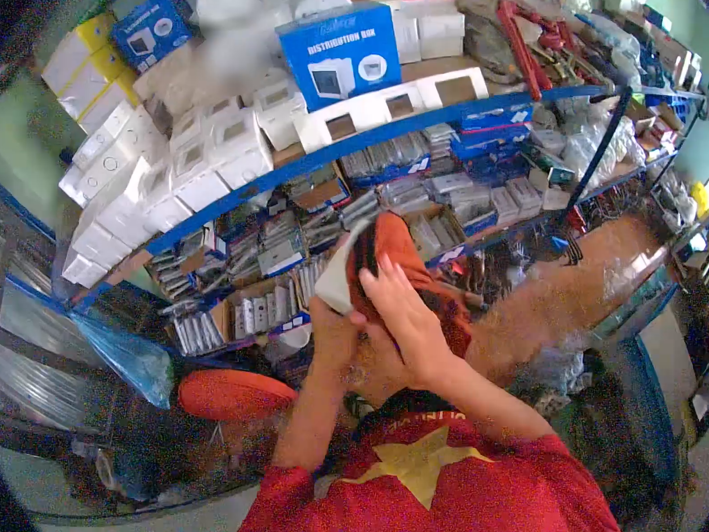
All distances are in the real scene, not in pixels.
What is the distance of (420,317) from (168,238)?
0.42m

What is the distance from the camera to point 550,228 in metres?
1.22

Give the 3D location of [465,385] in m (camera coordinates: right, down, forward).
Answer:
(0.122, 0.135, 0.271)

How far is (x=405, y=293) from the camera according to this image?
271mm

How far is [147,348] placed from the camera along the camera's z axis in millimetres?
622

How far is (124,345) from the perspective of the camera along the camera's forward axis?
0.56m

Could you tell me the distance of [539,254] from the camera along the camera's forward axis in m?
1.21

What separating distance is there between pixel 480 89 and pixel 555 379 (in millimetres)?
1035

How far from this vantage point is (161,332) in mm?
702

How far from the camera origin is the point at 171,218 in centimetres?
35.5

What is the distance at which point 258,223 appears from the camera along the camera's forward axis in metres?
0.92

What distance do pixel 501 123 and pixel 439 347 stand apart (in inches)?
34.12

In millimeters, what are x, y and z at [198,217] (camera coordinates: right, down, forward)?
(-245, -74, 379)

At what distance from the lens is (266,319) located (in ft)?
2.79

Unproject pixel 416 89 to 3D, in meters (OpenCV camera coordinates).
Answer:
(0.088, -0.261, 0.341)

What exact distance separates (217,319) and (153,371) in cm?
28.2

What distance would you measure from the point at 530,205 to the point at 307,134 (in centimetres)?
75.5
